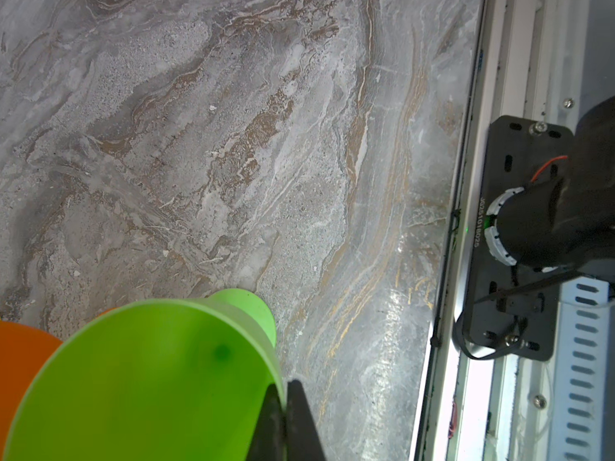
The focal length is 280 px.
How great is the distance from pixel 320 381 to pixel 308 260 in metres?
0.099

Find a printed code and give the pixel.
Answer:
(481, 220)

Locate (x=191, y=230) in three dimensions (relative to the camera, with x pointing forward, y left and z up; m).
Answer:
(0.258, 0.112, -0.001)

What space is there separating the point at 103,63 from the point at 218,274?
9.69 inches

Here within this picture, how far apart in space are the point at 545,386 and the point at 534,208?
0.149 meters

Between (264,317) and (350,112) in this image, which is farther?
(350,112)

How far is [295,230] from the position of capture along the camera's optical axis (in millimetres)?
262

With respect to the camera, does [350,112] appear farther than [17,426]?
Yes

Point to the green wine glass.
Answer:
(152, 392)

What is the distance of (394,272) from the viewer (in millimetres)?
261

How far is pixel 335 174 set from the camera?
27.3cm

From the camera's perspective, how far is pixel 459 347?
0.831 feet

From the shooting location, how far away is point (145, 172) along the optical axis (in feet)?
0.869

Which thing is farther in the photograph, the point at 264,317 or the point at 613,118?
the point at 264,317

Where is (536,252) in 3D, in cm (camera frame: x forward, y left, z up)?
(21.6, -16.4, -1.5)

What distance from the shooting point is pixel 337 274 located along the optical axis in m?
0.258

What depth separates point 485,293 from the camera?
251mm

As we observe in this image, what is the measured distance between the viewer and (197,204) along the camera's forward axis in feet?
0.860

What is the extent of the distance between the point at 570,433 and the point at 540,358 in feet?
0.199
